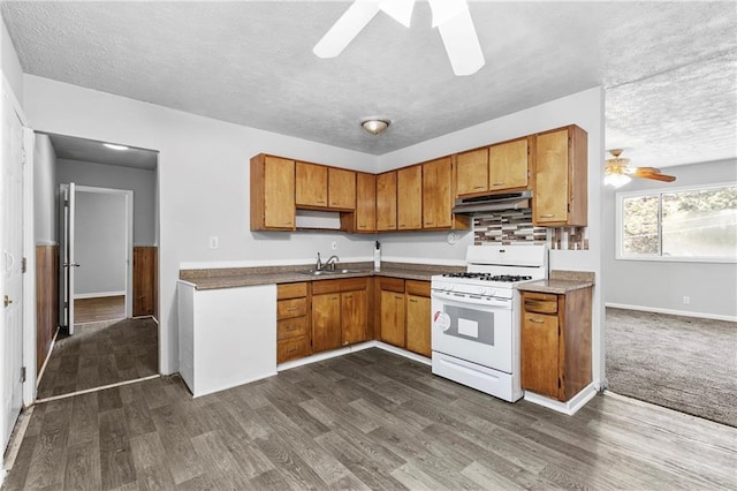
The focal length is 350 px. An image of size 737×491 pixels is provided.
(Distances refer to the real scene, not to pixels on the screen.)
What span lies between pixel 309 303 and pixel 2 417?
2206 millimetres

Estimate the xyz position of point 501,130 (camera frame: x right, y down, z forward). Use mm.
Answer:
(1365, -1176, 3592)

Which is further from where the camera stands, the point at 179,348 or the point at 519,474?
the point at 179,348

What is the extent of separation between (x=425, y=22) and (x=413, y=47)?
27 centimetres

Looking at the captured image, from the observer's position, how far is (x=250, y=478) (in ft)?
6.18

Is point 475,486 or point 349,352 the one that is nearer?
point 475,486

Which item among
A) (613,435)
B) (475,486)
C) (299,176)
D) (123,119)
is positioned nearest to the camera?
(475,486)

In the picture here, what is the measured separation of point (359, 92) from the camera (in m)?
3.01

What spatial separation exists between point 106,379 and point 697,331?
281 inches

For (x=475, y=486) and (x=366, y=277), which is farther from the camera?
(x=366, y=277)

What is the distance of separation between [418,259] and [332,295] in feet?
4.30

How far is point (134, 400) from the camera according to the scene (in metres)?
2.78

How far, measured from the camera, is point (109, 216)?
25.2 feet

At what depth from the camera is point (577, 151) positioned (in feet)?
9.30

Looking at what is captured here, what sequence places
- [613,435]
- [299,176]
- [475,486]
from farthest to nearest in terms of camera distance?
[299,176] > [613,435] > [475,486]

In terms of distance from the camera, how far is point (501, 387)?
9.14ft

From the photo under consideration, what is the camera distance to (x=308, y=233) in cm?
435

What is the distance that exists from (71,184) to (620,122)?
680 centimetres

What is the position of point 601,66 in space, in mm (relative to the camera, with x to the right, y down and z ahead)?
(1703, -1308, 2557)

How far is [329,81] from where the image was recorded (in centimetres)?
280

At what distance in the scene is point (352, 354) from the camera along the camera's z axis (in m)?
3.93

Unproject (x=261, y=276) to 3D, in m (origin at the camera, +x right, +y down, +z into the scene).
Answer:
(-1.15, 0.33, 3.76)

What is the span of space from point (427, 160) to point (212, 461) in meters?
3.46
